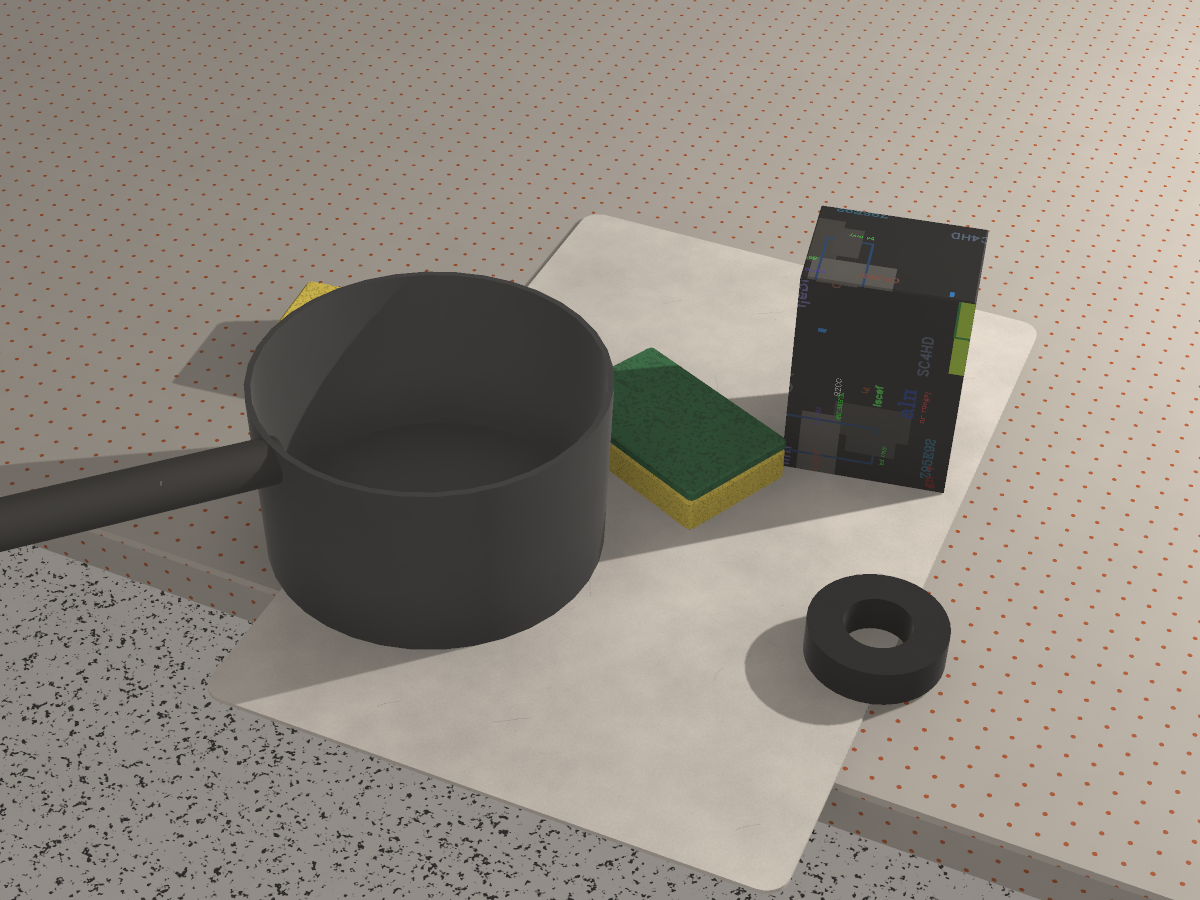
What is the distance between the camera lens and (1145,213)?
4.042ft

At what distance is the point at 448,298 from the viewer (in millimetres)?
1004

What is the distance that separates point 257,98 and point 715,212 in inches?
12.55

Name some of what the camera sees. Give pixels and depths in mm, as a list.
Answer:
- box (881, 347): 975 mm
- pot (400, 425): 1048 mm

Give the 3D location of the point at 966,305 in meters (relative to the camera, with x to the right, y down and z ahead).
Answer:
(0.172, -0.068, 0.949)

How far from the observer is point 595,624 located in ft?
3.10

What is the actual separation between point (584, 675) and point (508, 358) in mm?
182

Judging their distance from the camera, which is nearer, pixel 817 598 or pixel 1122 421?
pixel 817 598

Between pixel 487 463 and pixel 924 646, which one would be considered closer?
pixel 924 646

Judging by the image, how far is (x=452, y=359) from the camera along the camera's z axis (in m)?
1.03

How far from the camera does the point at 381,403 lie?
1.03 m

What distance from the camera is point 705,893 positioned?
1815 mm

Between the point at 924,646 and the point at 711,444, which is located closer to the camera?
the point at 924,646

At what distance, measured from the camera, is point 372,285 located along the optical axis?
99.1 cm

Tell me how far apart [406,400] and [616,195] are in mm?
259

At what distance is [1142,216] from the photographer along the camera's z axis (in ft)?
4.03

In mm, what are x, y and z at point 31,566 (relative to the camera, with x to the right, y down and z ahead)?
(-597, 122, 2126)

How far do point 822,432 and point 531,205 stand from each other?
0.964 ft
